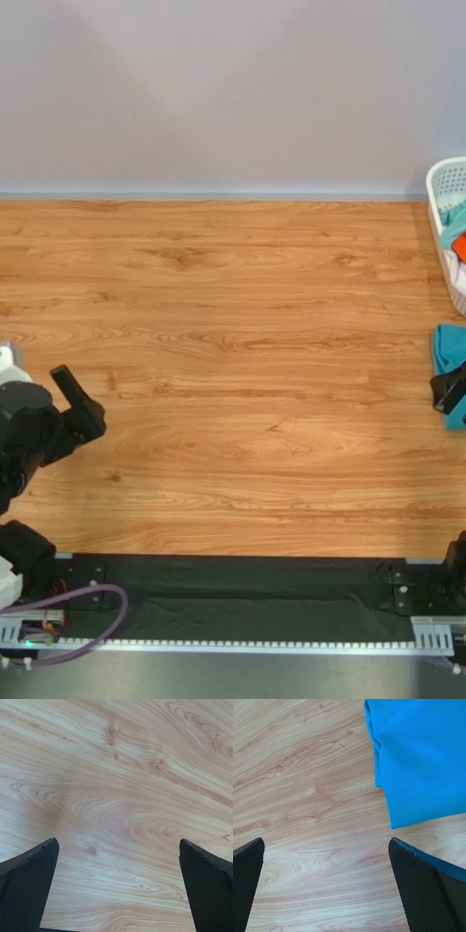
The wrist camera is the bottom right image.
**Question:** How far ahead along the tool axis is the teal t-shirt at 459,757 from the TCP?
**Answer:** 113 mm

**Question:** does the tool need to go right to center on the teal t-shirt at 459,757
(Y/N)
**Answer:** Y

